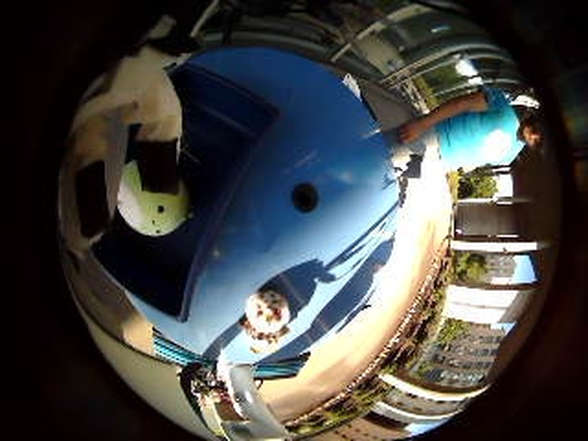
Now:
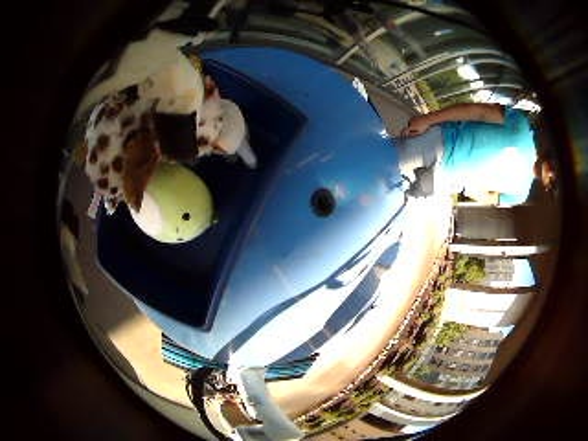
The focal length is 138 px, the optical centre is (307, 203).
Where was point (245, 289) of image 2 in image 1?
[226, 284]
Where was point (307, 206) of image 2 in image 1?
[288, 201]
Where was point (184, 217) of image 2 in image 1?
[159, 210]
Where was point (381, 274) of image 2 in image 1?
[375, 272]
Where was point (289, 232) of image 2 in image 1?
[269, 227]
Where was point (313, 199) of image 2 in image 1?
[294, 194]
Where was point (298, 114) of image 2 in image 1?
[271, 110]
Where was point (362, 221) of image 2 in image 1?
[350, 216]
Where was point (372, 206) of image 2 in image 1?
[360, 201]
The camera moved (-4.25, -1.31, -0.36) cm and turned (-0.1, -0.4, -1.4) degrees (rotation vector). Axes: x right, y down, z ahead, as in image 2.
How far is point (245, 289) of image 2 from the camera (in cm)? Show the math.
Same point in image 1: (226, 284)
Lens distortion: too large to triangulate
Depth by eye ≈ 24.4 cm
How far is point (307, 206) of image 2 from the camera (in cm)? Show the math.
Same point in image 1: (288, 201)
Lens distortion: small
With the camera's turn undone = (288, 201) rotated by (0.1, 0.4, 1.4) degrees = (289, 200)
Shift in x = 289 − 307 = -18 px
Pixels from centre = 289 − 307 = -18 px
Depth = (focal length × move right − pixels from centre × move ahead) ÷ shift = (138 × (-4.25) − (-18) × (-0.36)) ÷ (-18) = (-586.5 − 6.48) ÷ (-18) = -592.98 ÷ (-18) = 32.9 cm
